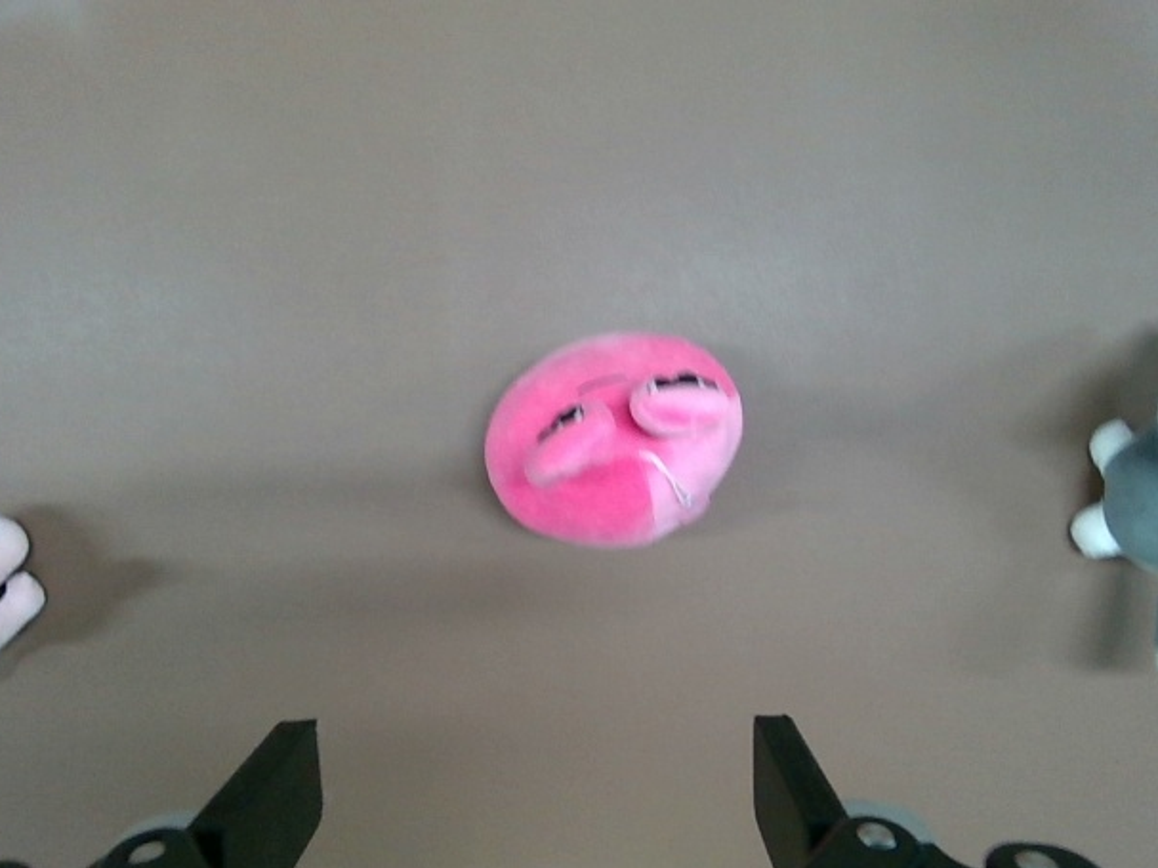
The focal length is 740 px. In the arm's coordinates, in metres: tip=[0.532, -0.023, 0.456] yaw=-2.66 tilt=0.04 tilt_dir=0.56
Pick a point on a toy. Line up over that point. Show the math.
Toy: pixel (601, 456)
Spot straight below the gripper: (591, 466)
Gap right in the picture ≈ 0.010 m
Gap up in the picture ≈ 0.022 m
Picture right, in the arm's axes = (cos(yaw), sin(yaw)) = (cos(-2.66), sin(-2.66)) = (-0.886, -0.463)
Picture up, in the arm's axes = (-sin(yaw), cos(yaw)) = (0.463, -0.886)
Move = gap right × picture right + gap up × picture up = 0.010 × (-0.886, -0.463) + 0.022 × (0.463, -0.886) = (0.001, -0.024) m
New position = tip + move = (0.532, -0.023) + (0.001, -0.024) = (0.533, -0.047) m
Distance to move = √(0.001² + (-0.024)²) = 0.024 m
Lined up to begin with (within 0.02 m)? 0.024 ≥ 0.02, so no
